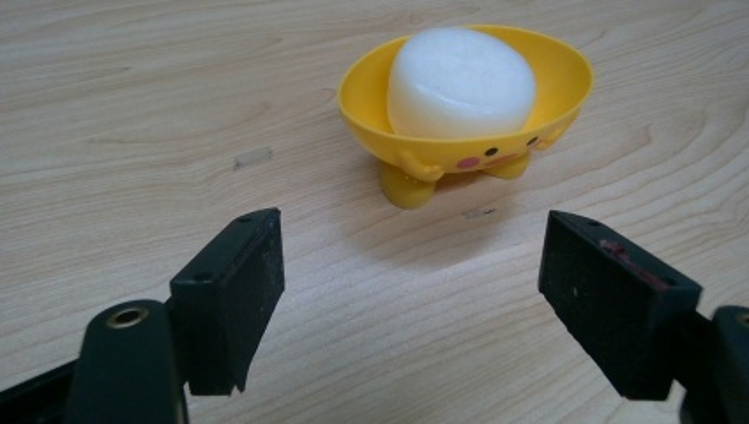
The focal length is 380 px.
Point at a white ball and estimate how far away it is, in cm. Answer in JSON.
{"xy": [461, 90], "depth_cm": 15.8}
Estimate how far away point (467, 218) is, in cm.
20.1
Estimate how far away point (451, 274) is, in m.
0.18
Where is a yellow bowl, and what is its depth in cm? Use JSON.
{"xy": [417, 159], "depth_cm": 16.2}
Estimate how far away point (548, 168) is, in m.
0.22
